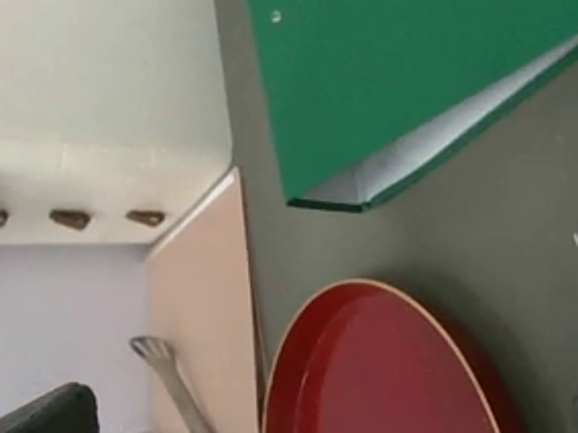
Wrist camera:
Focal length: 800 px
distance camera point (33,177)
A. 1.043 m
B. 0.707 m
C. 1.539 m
B. 0.707 m
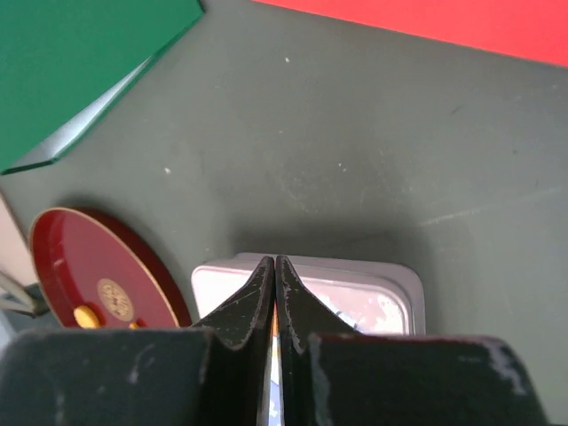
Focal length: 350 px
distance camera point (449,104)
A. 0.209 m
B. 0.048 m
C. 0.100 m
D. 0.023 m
A. 0.209 m
